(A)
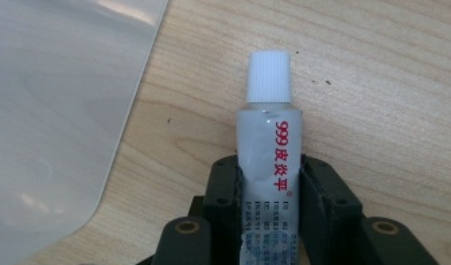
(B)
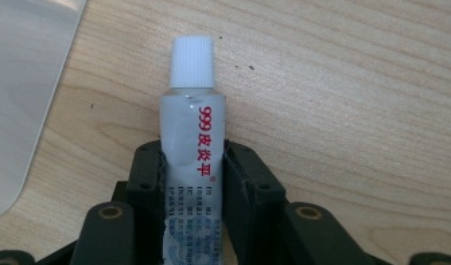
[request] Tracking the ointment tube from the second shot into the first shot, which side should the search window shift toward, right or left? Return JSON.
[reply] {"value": "right"}
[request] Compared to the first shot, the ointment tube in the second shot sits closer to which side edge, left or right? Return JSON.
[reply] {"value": "left"}
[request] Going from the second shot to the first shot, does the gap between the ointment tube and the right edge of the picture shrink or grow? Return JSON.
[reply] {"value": "shrink"}
